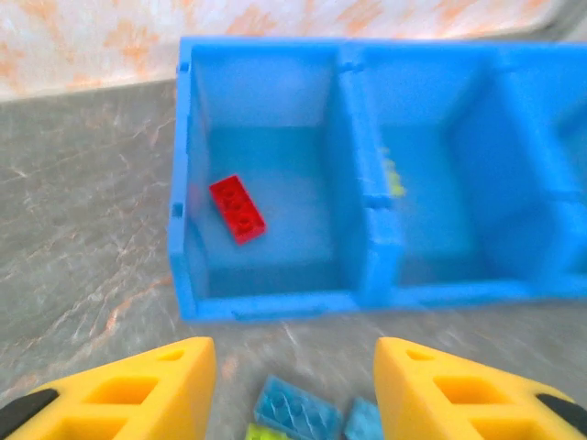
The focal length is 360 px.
- Is the point at (269, 229) at less than 15 centimeters from the camera? Write 1 for yes and 0 for no.
= 0
- Give a pixel on a red brick, and its distance along the optical axis in centimeters. Not visible? Then just say "none".
= (237, 209), 35.2 centimeters
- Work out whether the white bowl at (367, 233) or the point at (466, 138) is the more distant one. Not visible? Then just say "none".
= none
- At which pixel can you see a blue tray, and how far away, in centimeters? Not visible? Then just say "none".
= (275, 302), 28.6 centimeters
